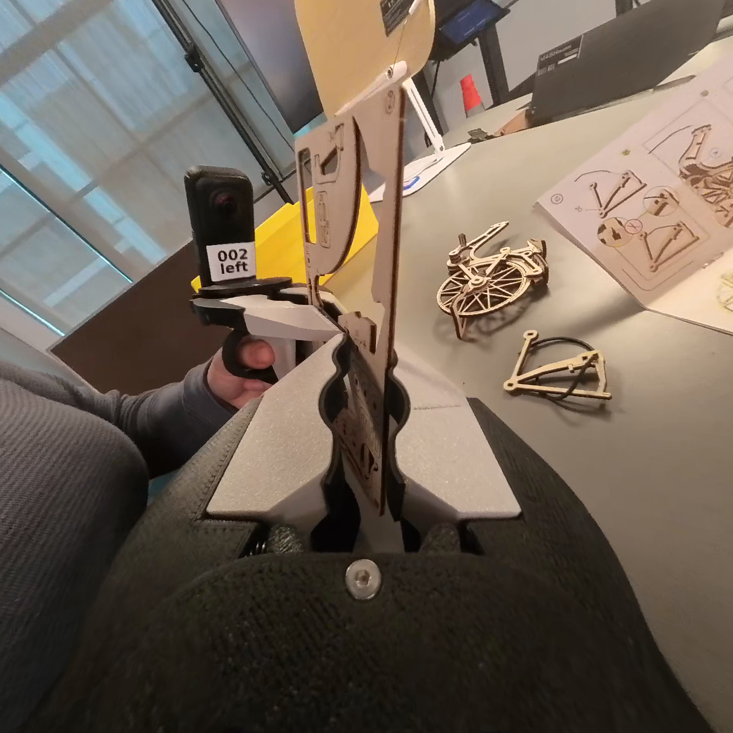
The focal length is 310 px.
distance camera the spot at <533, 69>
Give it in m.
2.8
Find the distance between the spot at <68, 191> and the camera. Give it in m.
2.2
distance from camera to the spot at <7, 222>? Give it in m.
2.2
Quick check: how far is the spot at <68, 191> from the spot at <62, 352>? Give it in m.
1.2
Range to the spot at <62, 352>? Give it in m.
2.5
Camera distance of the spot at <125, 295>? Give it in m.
2.5
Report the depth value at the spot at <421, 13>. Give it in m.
0.4
